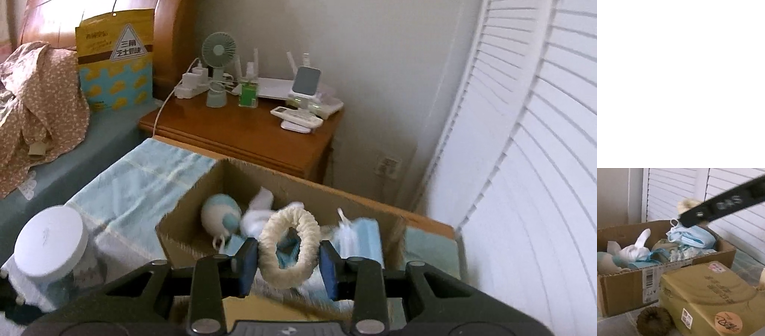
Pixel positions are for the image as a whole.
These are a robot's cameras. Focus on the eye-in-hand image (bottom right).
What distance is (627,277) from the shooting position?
0.26m

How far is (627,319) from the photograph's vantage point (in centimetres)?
27.5

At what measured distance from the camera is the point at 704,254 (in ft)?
1.14

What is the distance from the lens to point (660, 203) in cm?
89.5

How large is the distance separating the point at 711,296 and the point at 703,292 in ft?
0.03

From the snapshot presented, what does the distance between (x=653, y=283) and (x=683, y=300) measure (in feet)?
0.20

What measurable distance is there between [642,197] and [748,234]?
0.64 metres

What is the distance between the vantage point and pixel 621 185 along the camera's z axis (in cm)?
97.1

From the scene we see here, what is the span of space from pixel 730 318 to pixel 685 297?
2.17 inches

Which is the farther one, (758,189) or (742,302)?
(742,302)

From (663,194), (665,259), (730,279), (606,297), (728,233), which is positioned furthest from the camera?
(663,194)

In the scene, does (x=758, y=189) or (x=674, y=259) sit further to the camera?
(x=674, y=259)

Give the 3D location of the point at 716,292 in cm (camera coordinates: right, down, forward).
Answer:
(4.1, 4.6, 25.0)

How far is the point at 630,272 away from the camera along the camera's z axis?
0.845ft

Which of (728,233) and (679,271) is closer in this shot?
(679,271)

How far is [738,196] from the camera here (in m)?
0.17

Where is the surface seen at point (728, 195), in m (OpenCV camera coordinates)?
(0.038, -0.047, 0.172)

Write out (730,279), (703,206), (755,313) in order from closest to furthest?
(703,206) < (755,313) < (730,279)

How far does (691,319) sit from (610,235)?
214 millimetres

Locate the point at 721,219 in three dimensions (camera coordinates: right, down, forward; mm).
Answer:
(106, -86, 570)

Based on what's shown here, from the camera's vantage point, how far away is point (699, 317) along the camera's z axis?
221 mm

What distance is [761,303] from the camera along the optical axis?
0.24 meters

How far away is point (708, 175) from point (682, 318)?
17.40 inches
